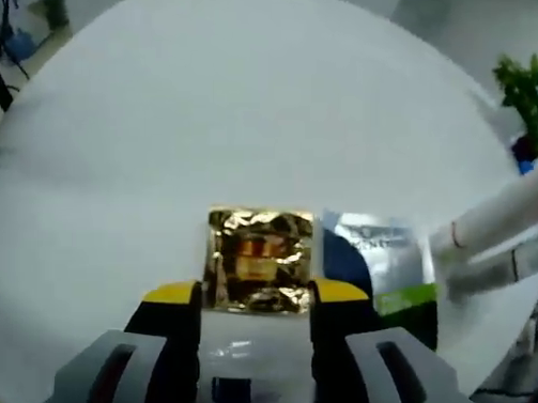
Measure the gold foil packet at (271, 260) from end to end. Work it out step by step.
Actual size ≈ 6.0 cm
Endpoints: (207, 258), (309, 262)
Size in the image = √((309 − 207)² + (262 − 258)²) = 102 px
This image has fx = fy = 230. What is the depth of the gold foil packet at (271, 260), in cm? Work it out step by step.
Depth = focal length × actual size ÷ size in the image = 230 × 6.0 ÷ 102 = 13.5 cm
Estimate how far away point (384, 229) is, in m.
0.156
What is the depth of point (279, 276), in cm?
12.2
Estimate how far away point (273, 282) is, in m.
0.121
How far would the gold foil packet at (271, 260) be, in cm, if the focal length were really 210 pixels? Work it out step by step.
Depth = focal length × actual size ÷ size in the image = 210 × 6.0 ÷ 102 = 12.4 cm
